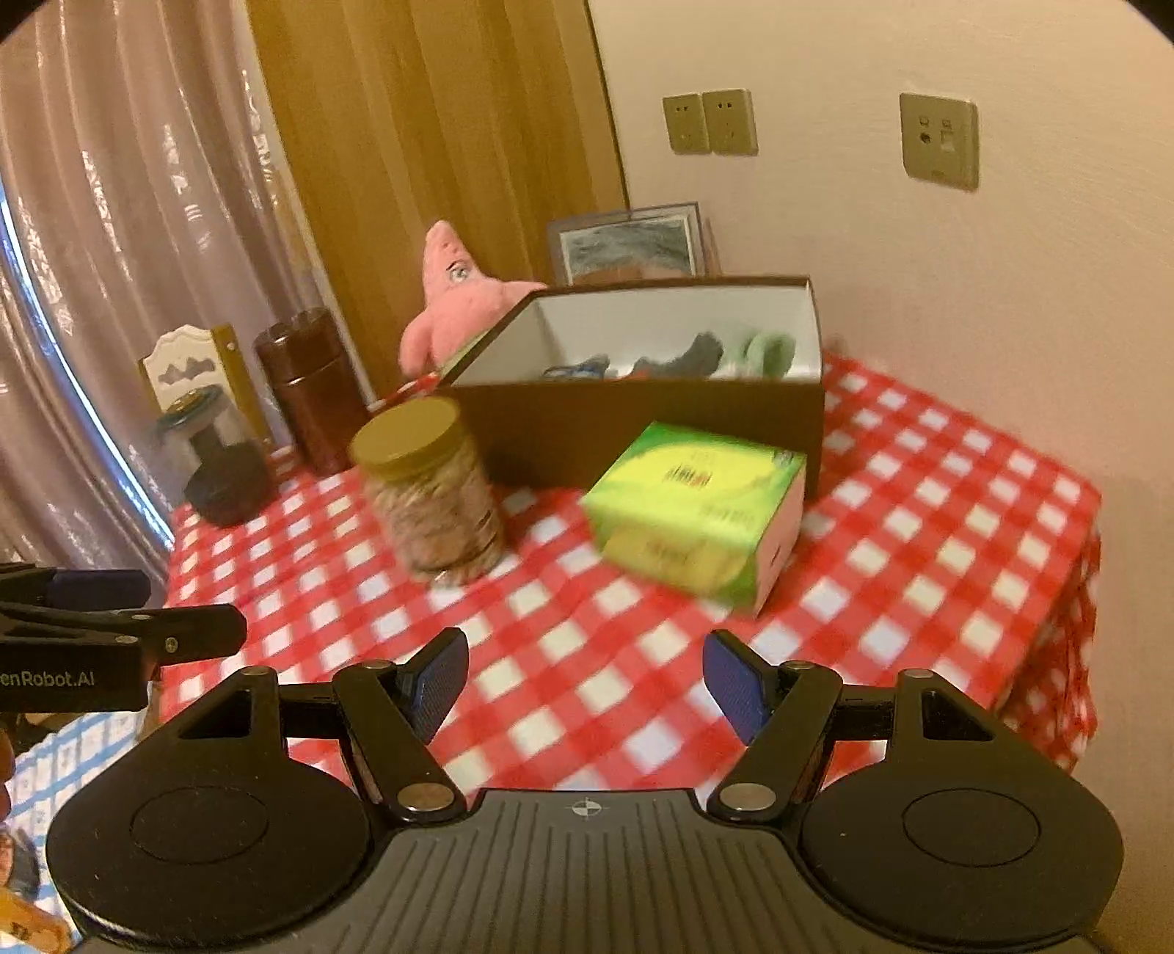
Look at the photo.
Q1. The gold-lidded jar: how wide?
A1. From the image, the width of the gold-lidded jar is estimated at 3.9 in.

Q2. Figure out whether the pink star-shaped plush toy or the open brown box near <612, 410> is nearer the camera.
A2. Looking at the open brown box near <612, 410> and the pink star-shaped plush toy, what sits nearer the lens is the open brown box.

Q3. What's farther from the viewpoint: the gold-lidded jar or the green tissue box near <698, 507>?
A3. Given the gold-lidded jar and the green tissue box near <698, 507>, the farther one from the lens is the gold-lidded jar.

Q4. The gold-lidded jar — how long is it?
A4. In the real world, the longest dimension of the gold-lidded jar is about 6.4 in.

